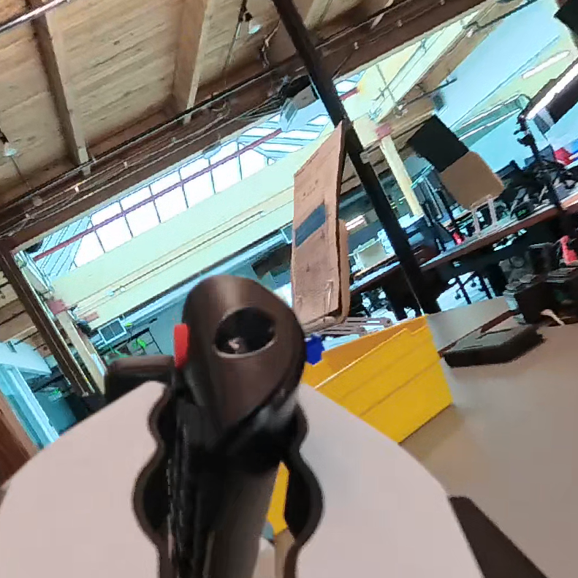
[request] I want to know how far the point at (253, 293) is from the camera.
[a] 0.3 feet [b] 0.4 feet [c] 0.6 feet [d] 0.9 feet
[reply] b
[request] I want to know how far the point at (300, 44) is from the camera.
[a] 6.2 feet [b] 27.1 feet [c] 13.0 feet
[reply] a
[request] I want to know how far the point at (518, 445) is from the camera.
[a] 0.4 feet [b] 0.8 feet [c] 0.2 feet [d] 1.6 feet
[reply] d
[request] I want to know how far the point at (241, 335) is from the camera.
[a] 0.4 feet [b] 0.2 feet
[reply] a
